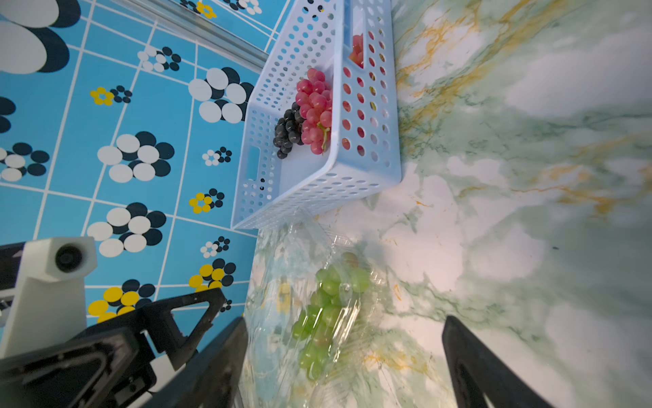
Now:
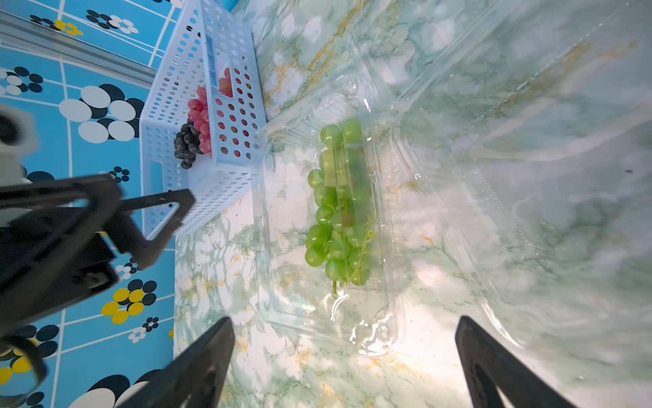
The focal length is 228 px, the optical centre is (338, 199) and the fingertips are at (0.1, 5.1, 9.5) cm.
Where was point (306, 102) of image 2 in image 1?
[489, 78]
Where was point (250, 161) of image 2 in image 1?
[374, 165]
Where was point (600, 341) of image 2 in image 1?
out of view
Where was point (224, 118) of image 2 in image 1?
[351, 96]
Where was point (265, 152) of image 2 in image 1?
[393, 153]
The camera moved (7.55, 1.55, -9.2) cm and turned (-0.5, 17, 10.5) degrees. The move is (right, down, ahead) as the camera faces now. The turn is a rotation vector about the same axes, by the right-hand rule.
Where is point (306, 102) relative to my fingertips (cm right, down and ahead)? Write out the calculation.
Same point in image 1: (489, 78)
Lens distortion: small
Without the rotation = (489, 78) rotated by (0.5, -17, -10.5) degrees = (386, 73)
Shift in x = 386 - 306 = 80 px
Pixels from centre = 386 - 338 = 48 px
Depth = (focal length · move right - pixels from centre · move ahead) / shift = (228 · 7.55 - 48 · (-9.2)) / 80 = (1721.4 - (-441.6)) / 80 = 2163 / 80 = 27.0 cm
Right of the camera ≈ -3.8 cm
Down from the camera ≈ -10.7 cm
Offset = (right, down, depth) - fingertips = (-3.8, -10.7, 27.0) - (0.1, 5.1, 9.5) = (-3.9, -15.8, 17.5) cm
Between the fingers? no
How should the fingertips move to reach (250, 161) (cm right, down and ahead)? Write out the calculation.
Same point in image 1: (374, 165)
Lens distortion: small
Without the rotation = (374, 165) rotated by (0.5, -17, -10.5) degrees = (299, 163)
Shift in x = 299 - 250 = 49 px
Pixels from centre = 299 - 338 = -39 px
Depth = (focal length · move right - pixels from centre · move ahead) / shift = (228 · 7.55 - (-39) · (-9.2)) / 49 = (1721.4 - 358.8) / 49 = 1362.6 / 49 = 27.8 cm
Right of the camera ≈ -10.8 cm
Down from the camera ≈ -4.4 cm
Offset = (right, down, depth) - fingertips = (-10.8, -4.4, 27.8) - (0.1, 5.1, 9.5) = (-10.9, -9.5, 18.3) cm
Between the fingers? no
